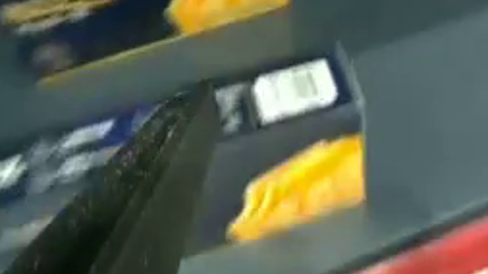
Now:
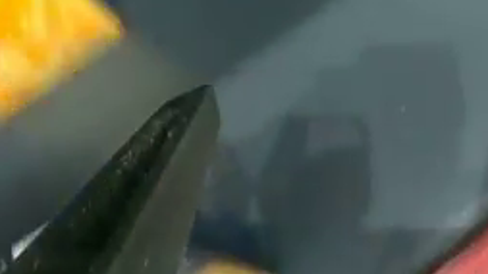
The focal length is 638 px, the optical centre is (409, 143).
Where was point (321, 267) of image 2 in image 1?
[393, 193]
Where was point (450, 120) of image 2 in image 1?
out of view
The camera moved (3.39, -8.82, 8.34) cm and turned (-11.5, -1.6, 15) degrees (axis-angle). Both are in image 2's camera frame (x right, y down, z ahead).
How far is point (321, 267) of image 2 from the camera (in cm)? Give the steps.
In image 1: (393, 193)
Lens distortion: small
With the camera's turn undone = (393, 193) rotated by (11.5, 1.6, -15) degrees = (407, 66)
Parallax in y = 66 - 267 = -201 px
Pixels from centre = 66 - 143 = -77 px
Depth = (focal length * move down - pixels from centre * move ahead) / parallax = (638 * (-8.82) - (-77) * 8.34) / (-201) = (-5627.16 - (-642.18)) / (-201) = -4984.98 / (-201) = 24.8 cm
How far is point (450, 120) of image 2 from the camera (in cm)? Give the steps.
In image 1: out of view, so can't triangulate
Depth ≈ 26.4 cm
